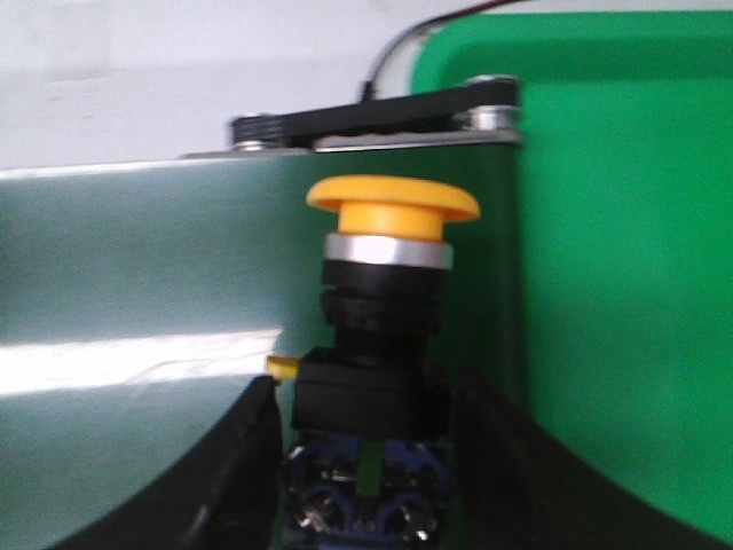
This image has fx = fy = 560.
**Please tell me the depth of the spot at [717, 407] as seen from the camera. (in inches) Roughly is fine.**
11

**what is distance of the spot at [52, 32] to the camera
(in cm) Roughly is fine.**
28

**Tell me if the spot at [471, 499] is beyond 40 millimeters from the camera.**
yes

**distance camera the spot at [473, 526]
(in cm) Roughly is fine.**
10

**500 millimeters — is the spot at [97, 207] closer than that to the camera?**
yes

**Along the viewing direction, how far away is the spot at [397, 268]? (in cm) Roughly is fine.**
11

